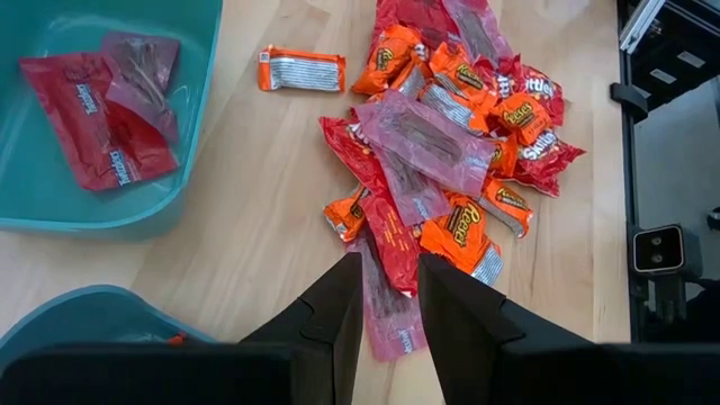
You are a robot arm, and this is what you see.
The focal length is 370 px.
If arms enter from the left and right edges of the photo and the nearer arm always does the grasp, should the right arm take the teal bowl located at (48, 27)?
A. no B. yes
A
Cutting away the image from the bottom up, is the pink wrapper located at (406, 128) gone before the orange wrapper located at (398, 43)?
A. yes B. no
A
